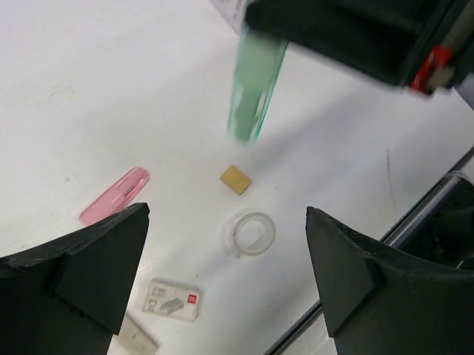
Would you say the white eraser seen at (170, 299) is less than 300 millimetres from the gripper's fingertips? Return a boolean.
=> true
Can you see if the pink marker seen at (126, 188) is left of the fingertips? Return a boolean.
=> true
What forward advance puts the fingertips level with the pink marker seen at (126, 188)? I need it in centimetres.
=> Roughly 11.2 centimetres.
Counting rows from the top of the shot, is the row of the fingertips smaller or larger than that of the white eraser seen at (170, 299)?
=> Smaller.
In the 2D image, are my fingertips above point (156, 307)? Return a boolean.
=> True.
